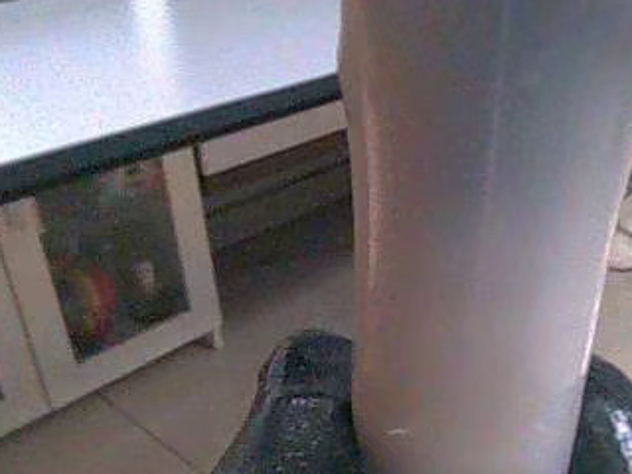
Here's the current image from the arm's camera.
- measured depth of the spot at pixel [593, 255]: 6.1 centimetres
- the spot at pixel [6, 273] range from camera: 125.7 centimetres
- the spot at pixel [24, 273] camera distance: 127.1 centimetres
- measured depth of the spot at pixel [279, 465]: 6.5 centimetres
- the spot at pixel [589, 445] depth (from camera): 7.2 centimetres
